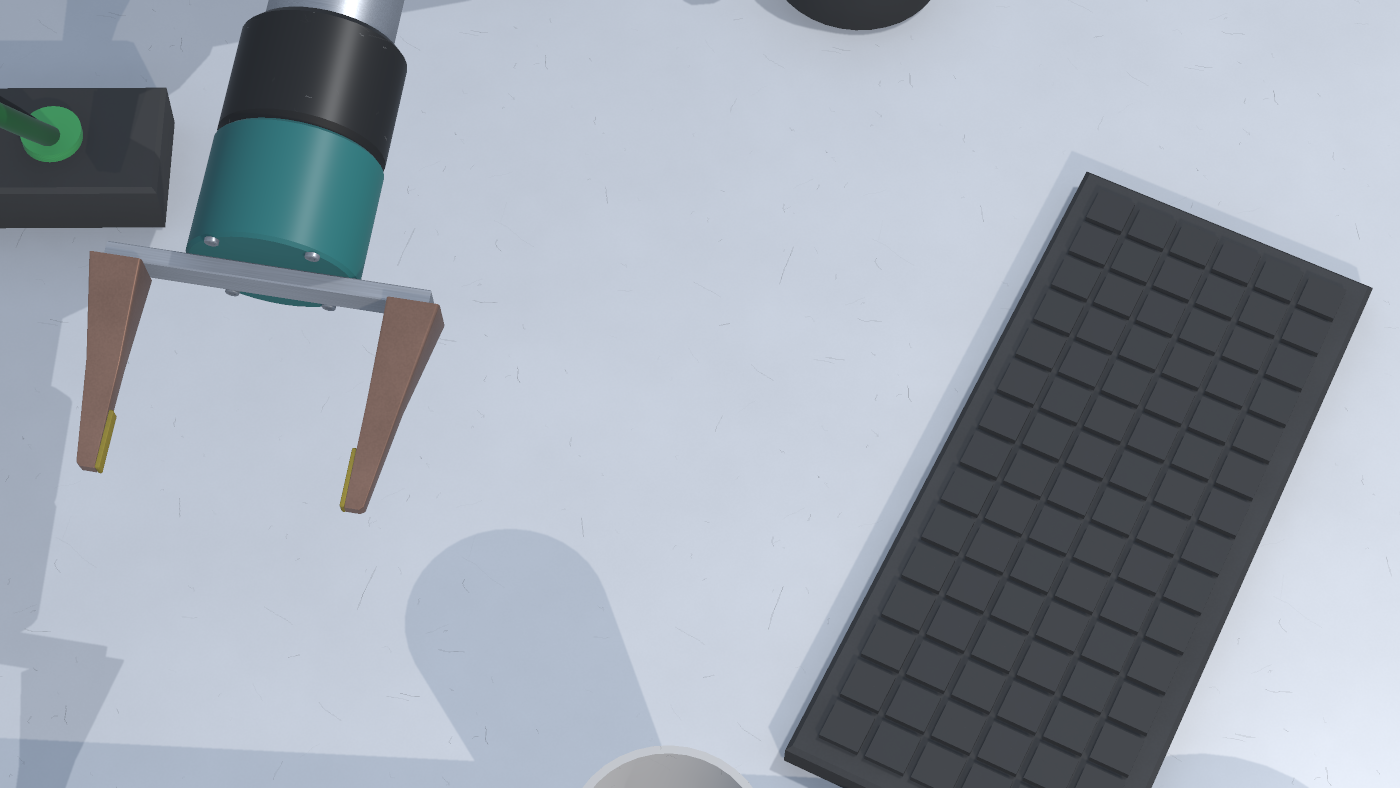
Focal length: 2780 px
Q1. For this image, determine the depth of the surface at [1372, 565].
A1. about 111.4cm

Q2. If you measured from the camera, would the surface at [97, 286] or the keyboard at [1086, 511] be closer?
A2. the surface at [97, 286]

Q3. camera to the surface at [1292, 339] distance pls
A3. about 114.7cm

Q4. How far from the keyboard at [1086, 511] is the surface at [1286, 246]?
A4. about 17.1cm

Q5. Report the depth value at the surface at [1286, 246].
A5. about 119.1cm

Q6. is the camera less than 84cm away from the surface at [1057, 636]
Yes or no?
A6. no

